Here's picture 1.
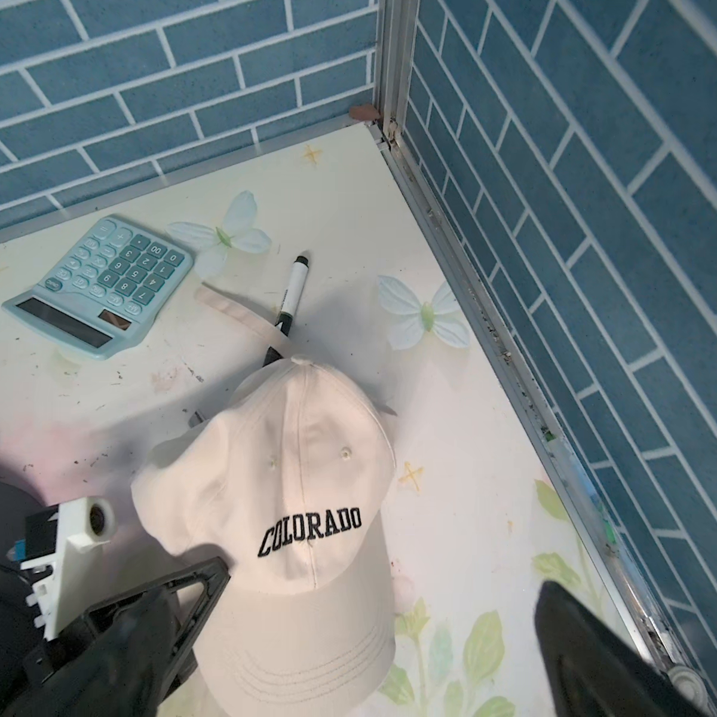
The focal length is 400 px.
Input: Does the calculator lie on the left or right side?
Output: Left
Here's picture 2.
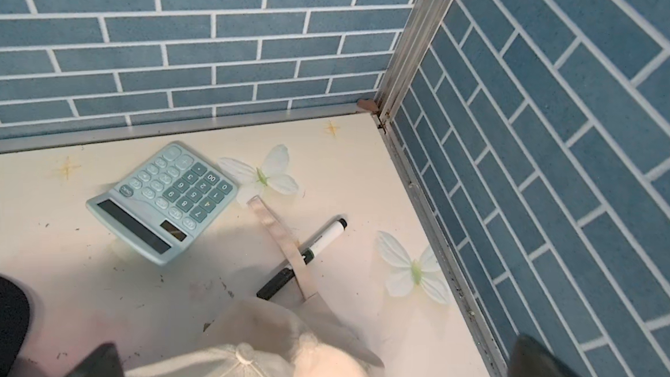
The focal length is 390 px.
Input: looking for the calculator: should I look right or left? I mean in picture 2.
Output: Left
